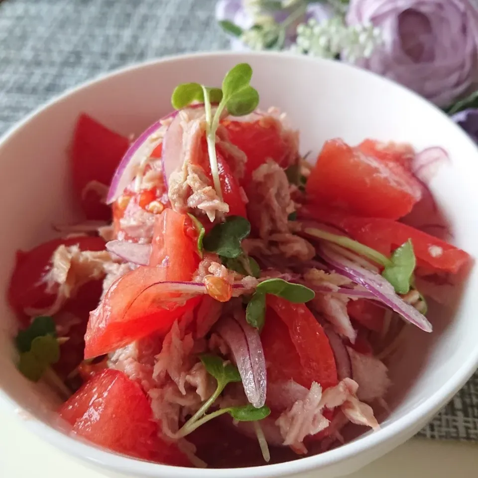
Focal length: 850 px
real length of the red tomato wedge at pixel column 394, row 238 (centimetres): 5
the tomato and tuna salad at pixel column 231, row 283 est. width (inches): 4
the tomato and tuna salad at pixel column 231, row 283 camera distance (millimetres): 196
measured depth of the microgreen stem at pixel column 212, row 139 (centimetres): 21
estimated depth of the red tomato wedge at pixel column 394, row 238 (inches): 9
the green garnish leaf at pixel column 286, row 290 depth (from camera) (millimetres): 202
